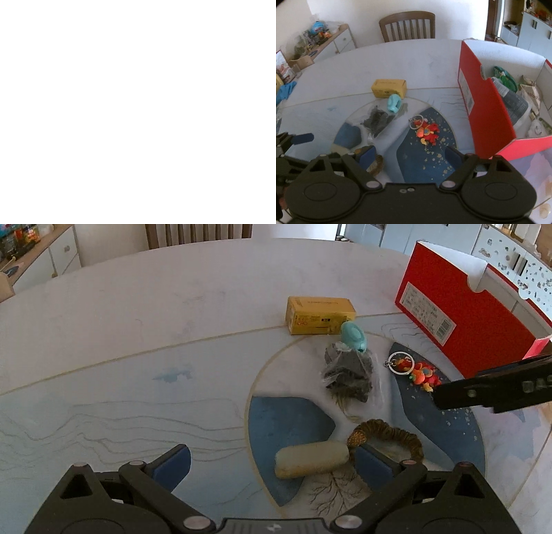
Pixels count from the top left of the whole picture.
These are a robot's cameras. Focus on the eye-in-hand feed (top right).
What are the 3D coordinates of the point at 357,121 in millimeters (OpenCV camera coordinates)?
(-118, 8, 264)

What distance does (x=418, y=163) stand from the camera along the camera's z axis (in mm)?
200

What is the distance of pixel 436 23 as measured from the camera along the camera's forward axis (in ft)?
2.960

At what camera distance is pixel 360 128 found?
0.828 ft

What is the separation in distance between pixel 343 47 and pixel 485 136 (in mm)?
1173

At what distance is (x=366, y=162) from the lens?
0.336 ft

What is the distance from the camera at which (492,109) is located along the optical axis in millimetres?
132

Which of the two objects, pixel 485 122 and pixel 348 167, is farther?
pixel 485 122

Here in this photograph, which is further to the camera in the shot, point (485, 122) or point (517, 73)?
point (517, 73)

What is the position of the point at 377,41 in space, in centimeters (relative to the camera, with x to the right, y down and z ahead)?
(-32.7, -74.1, 105.8)

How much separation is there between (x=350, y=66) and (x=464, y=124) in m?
0.421

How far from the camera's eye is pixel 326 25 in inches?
29.70

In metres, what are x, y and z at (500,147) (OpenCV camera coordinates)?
(0.098, 0.034, 0.113)

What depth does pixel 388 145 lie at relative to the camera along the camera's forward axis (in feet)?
0.735

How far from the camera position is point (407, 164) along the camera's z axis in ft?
0.658

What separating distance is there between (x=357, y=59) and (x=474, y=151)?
48.6 cm

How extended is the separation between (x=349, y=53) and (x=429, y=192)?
0.616 metres

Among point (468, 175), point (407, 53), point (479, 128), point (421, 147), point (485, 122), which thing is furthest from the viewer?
point (407, 53)

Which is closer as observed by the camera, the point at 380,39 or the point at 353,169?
the point at 353,169

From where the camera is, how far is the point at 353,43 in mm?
1014

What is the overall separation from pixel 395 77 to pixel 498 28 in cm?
308.4

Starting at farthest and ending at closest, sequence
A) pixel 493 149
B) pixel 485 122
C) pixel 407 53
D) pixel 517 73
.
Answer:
pixel 407 53 > pixel 517 73 > pixel 485 122 > pixel 493 149

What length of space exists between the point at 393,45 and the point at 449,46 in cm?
21.7
